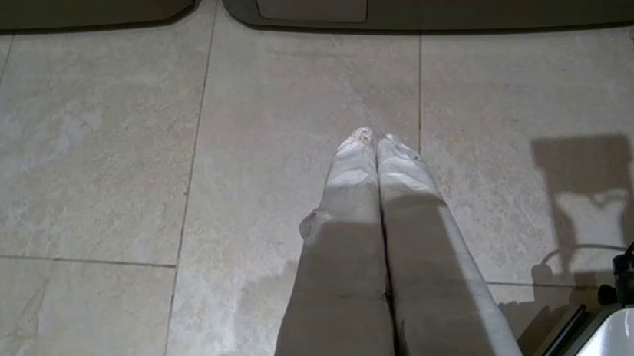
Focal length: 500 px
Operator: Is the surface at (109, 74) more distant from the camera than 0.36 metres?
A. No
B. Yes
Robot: B
